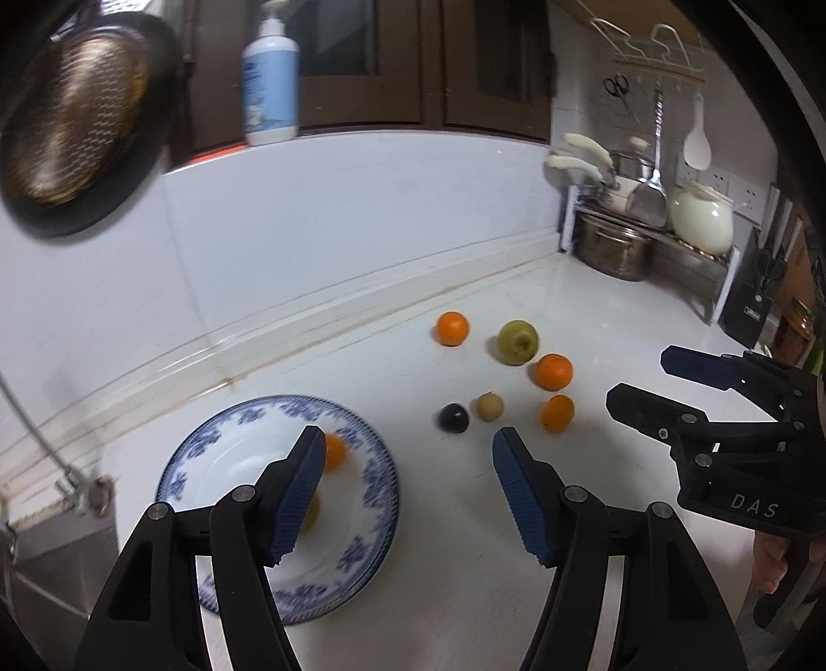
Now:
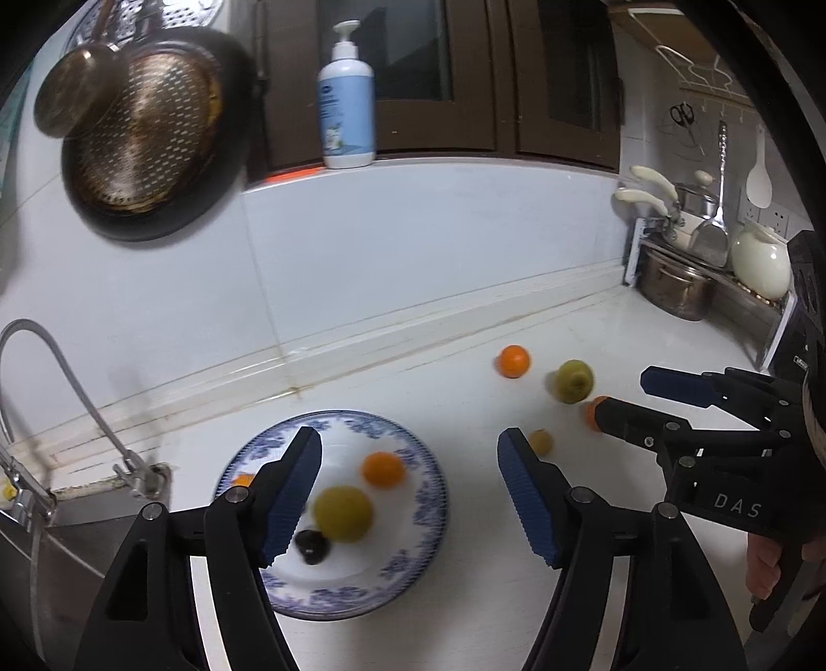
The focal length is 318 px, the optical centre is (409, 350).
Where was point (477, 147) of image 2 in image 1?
[403, 120]
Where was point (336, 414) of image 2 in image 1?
[271, 400]
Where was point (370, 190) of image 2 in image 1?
[293, 163]
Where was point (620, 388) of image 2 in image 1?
[566, 347]
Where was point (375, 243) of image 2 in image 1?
[299, 218]
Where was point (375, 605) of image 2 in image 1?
[337, 602]
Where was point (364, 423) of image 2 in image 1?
[300, 406]
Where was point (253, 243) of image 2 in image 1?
[175, 227]
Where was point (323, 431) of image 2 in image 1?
[259, 420]
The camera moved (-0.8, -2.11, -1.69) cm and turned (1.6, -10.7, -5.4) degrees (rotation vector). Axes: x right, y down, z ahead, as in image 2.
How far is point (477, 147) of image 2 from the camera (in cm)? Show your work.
Same point in image 1: (403, 120)
Lens distortion: too large to triangulate
Depth by eye ≈ 40.0 cm
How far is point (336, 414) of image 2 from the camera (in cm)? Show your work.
Same point in image 1: (271, 400)
Lens distortion: too large to triangulate
Depth by eye ≈ 33.2 cm
